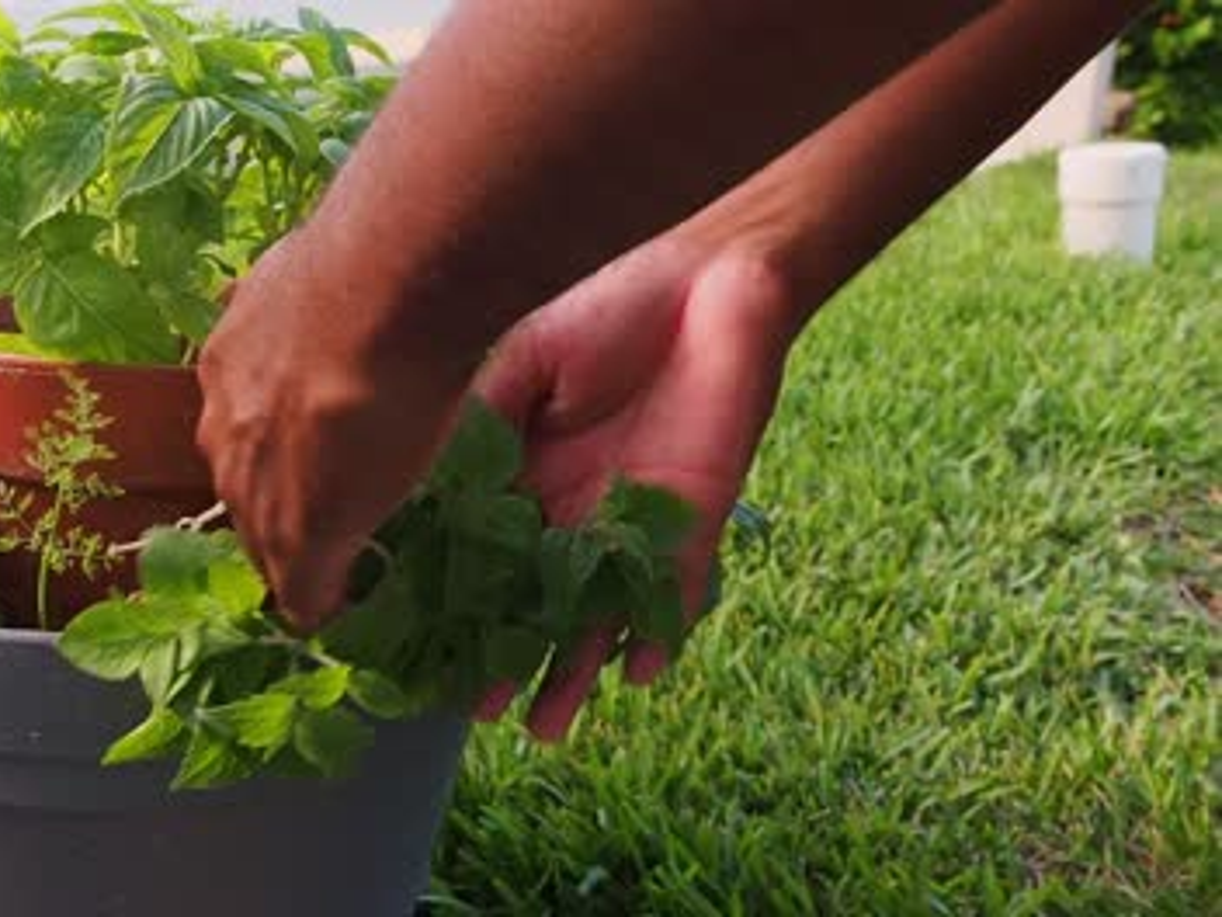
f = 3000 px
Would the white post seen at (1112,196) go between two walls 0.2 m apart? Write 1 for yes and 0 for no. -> 1
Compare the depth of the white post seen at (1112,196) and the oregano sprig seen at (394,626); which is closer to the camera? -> oregano sprig
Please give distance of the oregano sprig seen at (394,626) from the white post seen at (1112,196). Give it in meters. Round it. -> 2.1
